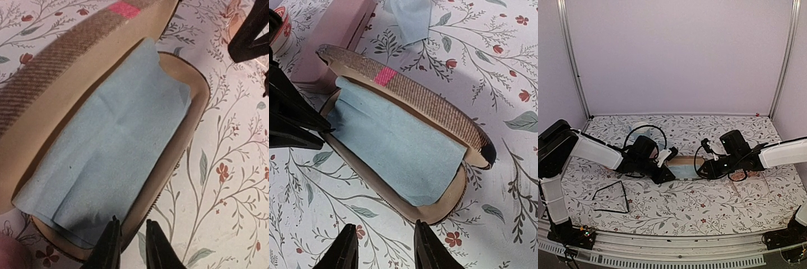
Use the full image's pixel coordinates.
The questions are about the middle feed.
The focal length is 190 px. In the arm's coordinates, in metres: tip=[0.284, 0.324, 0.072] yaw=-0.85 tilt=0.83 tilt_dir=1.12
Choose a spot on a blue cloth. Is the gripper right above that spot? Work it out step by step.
Blue cloth: at (393, 146)
Spot straight below the gripper: (408, 219)
Error right in the image ≈ -0.013 m
Error up in the image ≈ 0.061 m
Image right, in the arm's axes = (cos(yaw), sin(yaw)) = (cos(-0.85), sin(-0.85)) = (0.660, -0.751)
Image up, in the arm's axes = (-sin(yaw), cos(yaw)) = (0.751, 0.660)
Move = error right * image right + error up * image up = -0.013 * (0.660, -0.751) + 0.061 * (0.751, 0.660) = (0.037, 0.050) m
Goal = tip + move = (0.284, 0.324) + (0.037, 0.050) = (0.321, 0.374) m
Length of the move = sqrt(0.037^2 + 0.050^2) = 0.062 m
Lined up (within 0.02 m)? 0.062 >= 0.02, so no
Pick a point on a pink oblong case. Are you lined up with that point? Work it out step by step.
Pink oblong case: at (337, 33)
Spot straight below the gripper: (408, 219)
Error right in the image ≈ -0.070 m
Error up in the image ≈ 0.201 m
Image right, in the arm's axes = (cos(yaw), sin(yaw)) = (cos(-0.85), sin(-0.85)) = (0.660, -0.751)
Image up, in the arm's axes = (-sin(yaw), cos(yaw)) = (0.751, 0.660)
Move = error right * image right + error up * image up = -0.070 * (0.660, -0.751) + 0.201 * (0.751, 0.660) = (0.105, 0.185) m
Goal = tip + move = (0.284, 0.324) + (0.105, 0.185) = (0.389, 0.509) m
Length of the move = sqrt(0.105^2 + 0.185^2) = 0.213 m
Lined up (within 0.02 m)? 0.213 >= 0.02, so no
